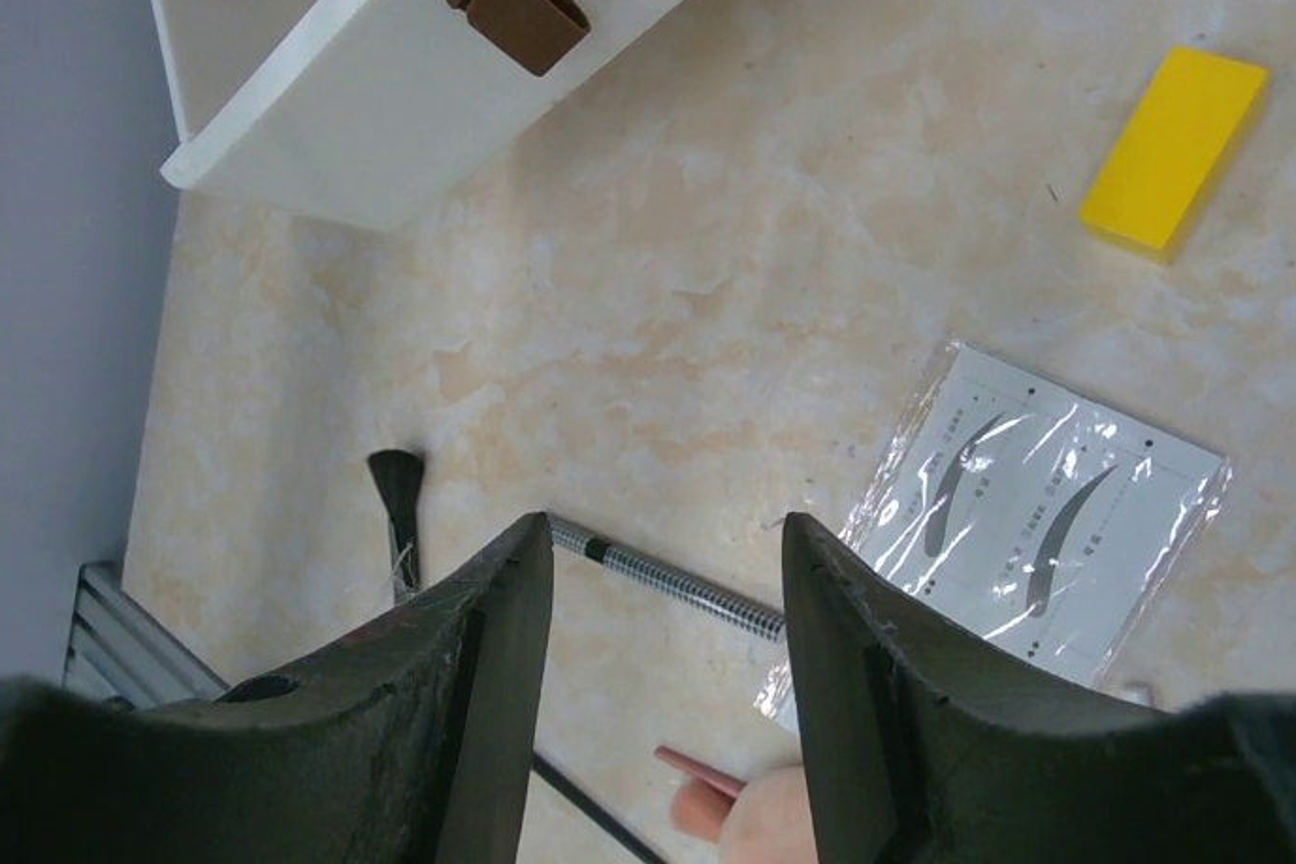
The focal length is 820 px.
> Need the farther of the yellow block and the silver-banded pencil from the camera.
The silver-banded pencil.
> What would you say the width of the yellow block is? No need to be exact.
1 inch.
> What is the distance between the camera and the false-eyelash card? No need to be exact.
10 inches.
